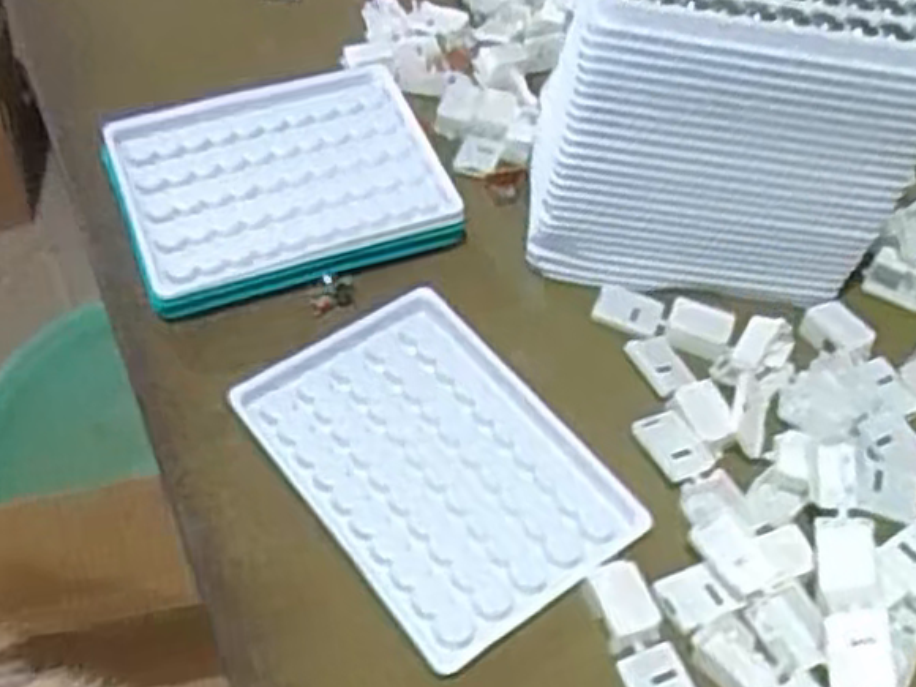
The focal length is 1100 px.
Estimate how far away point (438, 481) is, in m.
0.394
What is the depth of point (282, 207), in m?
0.456
